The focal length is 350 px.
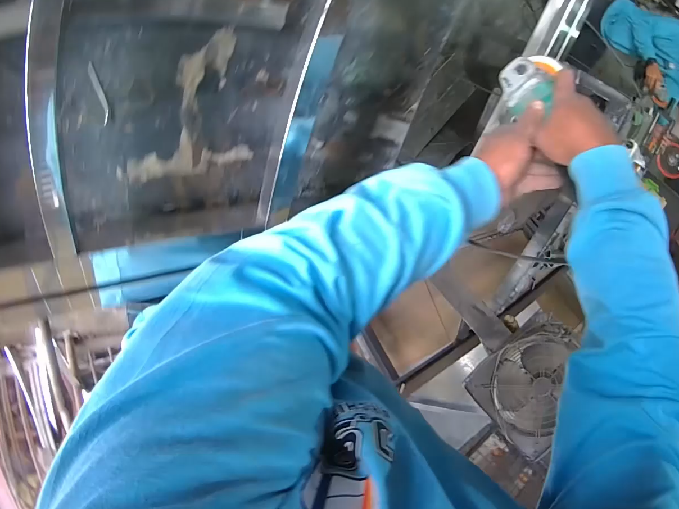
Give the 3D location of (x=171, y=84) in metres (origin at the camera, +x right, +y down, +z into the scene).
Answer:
(-0.147, -0.136, 0.241)

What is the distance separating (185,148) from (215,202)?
75 millimetres

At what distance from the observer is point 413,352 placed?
1781 millimetres

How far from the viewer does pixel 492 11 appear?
1.067 metres

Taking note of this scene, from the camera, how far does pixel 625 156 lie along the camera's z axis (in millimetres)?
228

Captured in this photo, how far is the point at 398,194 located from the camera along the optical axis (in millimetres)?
310

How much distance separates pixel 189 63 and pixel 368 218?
0.204 m

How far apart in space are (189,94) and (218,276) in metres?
0.163

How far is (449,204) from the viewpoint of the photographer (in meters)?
0.300

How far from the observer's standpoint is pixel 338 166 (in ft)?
1.349

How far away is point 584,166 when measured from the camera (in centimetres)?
25.7

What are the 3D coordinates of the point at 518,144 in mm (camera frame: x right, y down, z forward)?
(184, -114, 312)

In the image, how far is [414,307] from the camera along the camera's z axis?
6.222ft

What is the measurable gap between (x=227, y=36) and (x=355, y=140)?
0.205 meters

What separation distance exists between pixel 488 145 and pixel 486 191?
5.2 cm

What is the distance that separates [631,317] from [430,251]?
19.4cm

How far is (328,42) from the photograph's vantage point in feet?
0.773

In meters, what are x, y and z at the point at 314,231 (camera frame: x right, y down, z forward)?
(-0.020, -0.018, 0.268)
